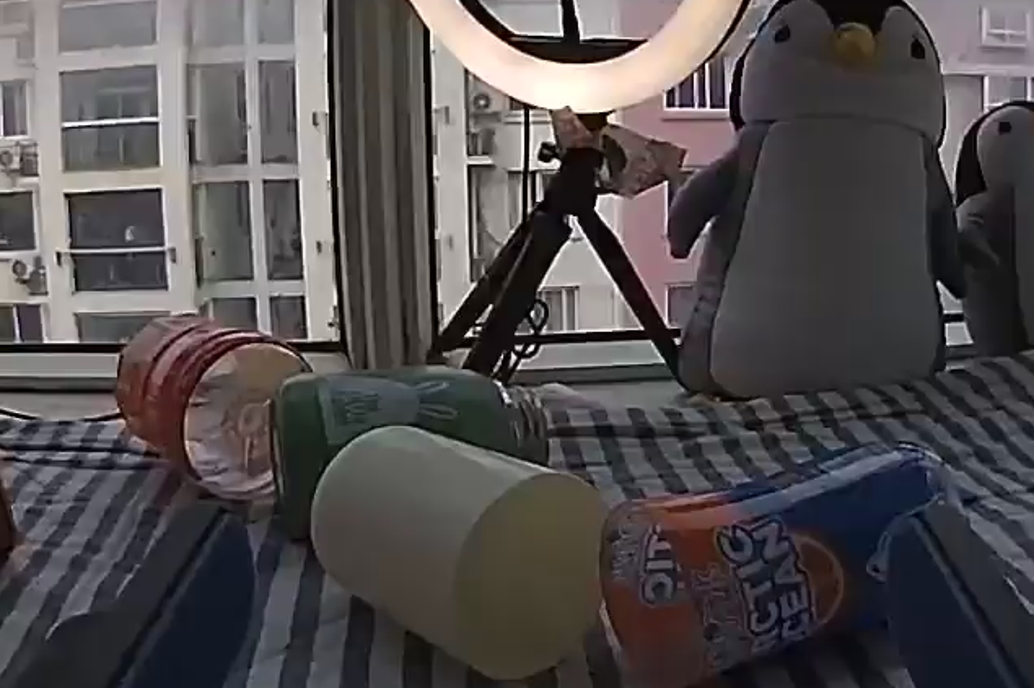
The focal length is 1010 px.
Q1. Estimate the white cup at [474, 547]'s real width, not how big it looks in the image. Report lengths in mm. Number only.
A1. 68

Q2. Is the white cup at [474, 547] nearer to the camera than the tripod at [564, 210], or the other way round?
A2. white cup

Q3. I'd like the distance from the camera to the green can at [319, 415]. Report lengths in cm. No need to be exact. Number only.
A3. 43

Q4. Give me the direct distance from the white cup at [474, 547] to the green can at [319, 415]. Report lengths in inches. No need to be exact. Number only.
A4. 6

